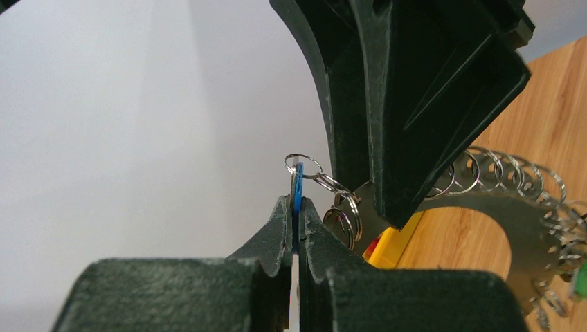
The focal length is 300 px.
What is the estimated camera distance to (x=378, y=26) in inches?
4.16

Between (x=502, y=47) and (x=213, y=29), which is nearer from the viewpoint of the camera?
(x=502, y=47)

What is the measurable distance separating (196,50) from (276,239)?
786 mm

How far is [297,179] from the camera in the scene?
4.99 inches

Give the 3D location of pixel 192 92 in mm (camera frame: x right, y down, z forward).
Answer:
(-265, -190, 741)

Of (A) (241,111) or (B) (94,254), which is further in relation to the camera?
(A) (241,111)

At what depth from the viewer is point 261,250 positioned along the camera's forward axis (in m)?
0.083

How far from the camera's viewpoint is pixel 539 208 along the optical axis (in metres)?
0.154

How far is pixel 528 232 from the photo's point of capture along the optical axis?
15.8 cm

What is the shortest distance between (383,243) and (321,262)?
1.691ft

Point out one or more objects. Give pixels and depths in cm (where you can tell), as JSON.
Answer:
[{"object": "blue-headed key", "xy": [297, 185], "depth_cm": 12.6}, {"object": "keyring", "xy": [484, 208]}]

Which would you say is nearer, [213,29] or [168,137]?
[168,137]

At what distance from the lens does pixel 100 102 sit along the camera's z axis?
0.665 meters

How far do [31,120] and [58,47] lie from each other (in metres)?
0.173

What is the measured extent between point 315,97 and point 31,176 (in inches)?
26.87

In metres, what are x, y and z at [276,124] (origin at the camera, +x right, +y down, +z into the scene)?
(-0.060, -0.118, 0.806)

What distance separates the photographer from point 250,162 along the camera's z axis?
30.01 inches

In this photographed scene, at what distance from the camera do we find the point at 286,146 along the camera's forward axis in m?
0.805
